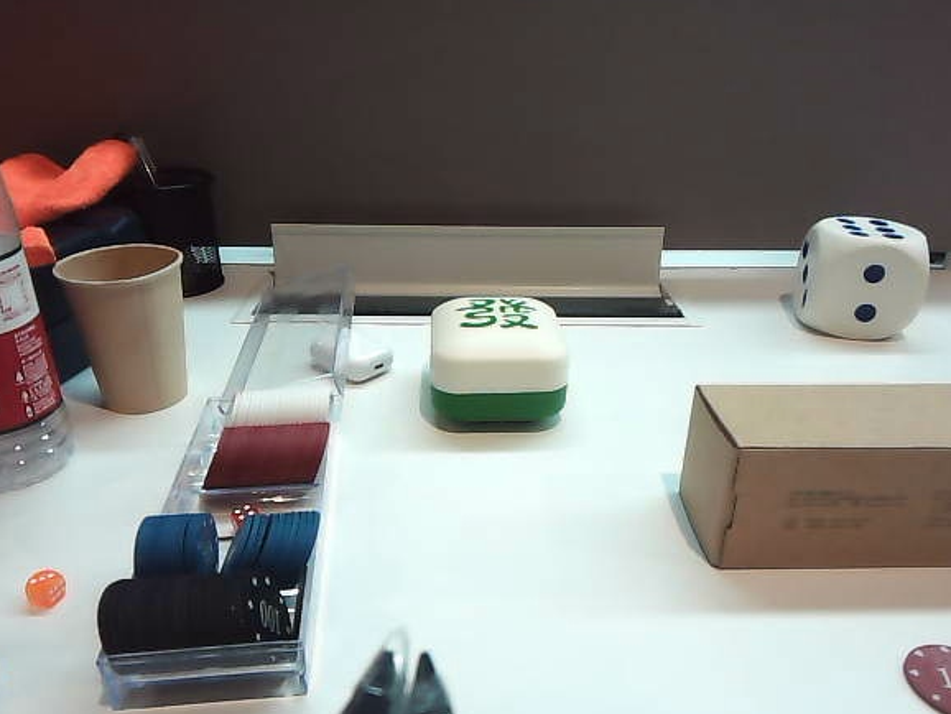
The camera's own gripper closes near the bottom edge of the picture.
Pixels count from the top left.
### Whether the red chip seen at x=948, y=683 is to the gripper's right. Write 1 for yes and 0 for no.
1

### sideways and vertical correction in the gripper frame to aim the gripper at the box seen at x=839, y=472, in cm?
Right by 17.2 centimetres; down by 12.0 centimetres

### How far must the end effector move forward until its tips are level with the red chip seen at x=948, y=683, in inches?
5.5 inches

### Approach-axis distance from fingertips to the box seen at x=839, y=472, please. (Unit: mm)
213 millimetres

